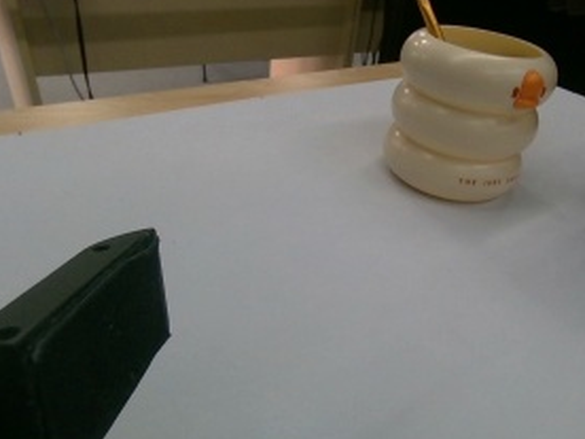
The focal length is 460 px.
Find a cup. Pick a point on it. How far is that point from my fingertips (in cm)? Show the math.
Where the fingertips would meet: pixel (384, 248), depth ≈ 11.2 cm
Cup: pixel (475, 85), depth ≈ 27.3 cm
Forward = object depth - fingertip depth = 27.3 - 11.2 = 16.1 cm
Right of the fingertips ≈ 6.9 cm
Down from the fingertips ≈ -9.3 cm
Straight-line distance = √(forward² + right² + down²) = √(16.1² + 6.9² + (-9.3)²) = 19.8 cm
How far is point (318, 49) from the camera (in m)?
1.909
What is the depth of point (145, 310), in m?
0.081
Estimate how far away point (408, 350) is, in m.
0.211
